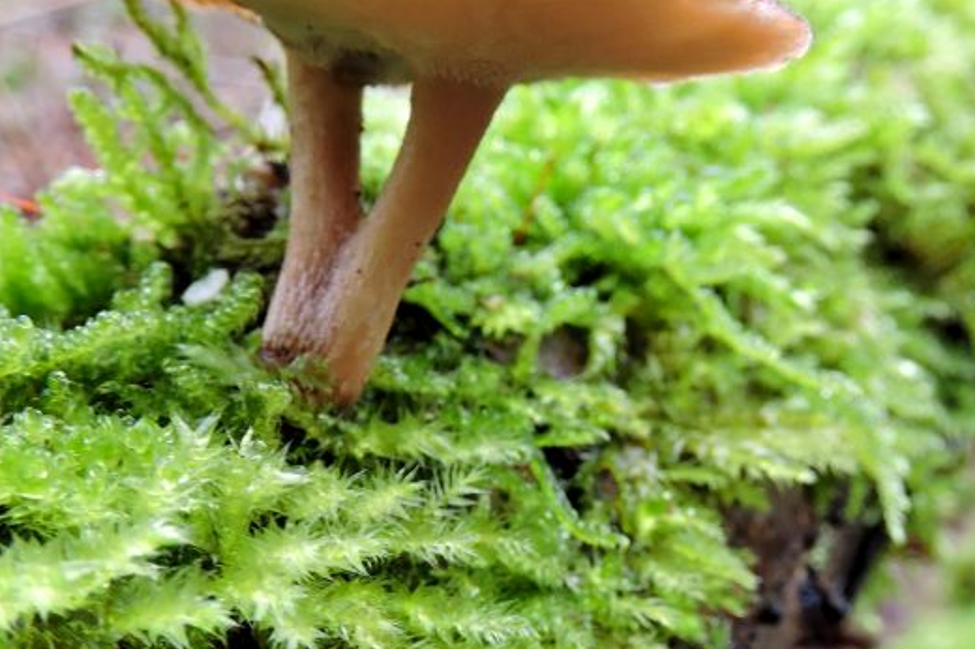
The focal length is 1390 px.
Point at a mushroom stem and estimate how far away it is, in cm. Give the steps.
Pixel: (385, 239)
Edges: (329, 392), (475, 85)
Apparent size = √((475 - 329)² + (392 - 85)²) = 340 px
Physical size ≈ 2.4 cm
Distance = focal length × physical size / apparent size = 1390 × 2.4 / 340 = 9.8 cm
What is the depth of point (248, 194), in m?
0.117
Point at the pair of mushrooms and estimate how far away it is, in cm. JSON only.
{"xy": [387, 25], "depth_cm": 8.8}
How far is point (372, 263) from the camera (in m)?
0.097
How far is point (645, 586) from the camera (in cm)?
10.2
